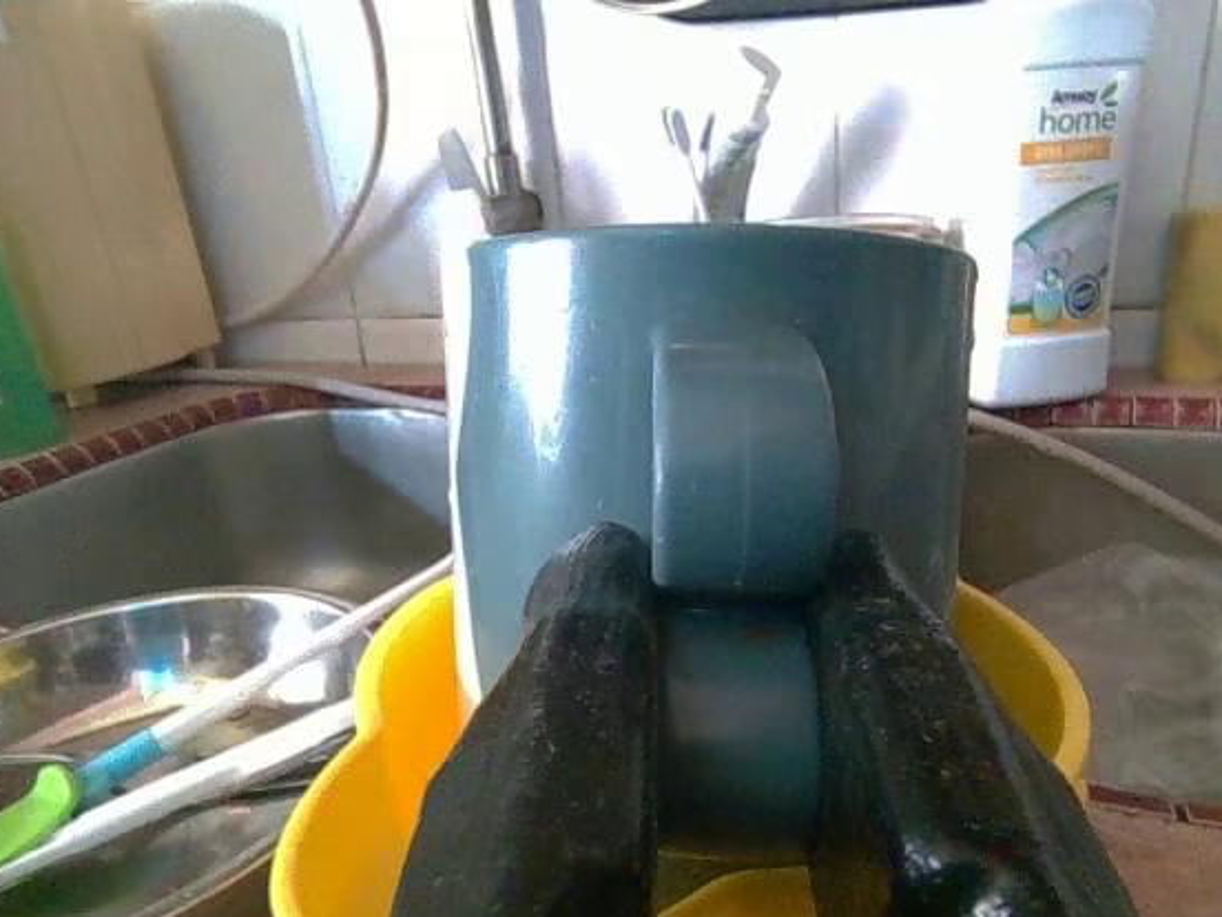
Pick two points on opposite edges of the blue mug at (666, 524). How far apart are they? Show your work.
True size ≈ 7.3 cm
Opposite edges: (454, 510), (955, 543)
Size in pixels = √((955 - 454)² + (543 - 510)²) = 502 px
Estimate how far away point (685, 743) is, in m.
0.08
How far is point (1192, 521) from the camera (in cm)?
44.5
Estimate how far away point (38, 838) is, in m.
0.19
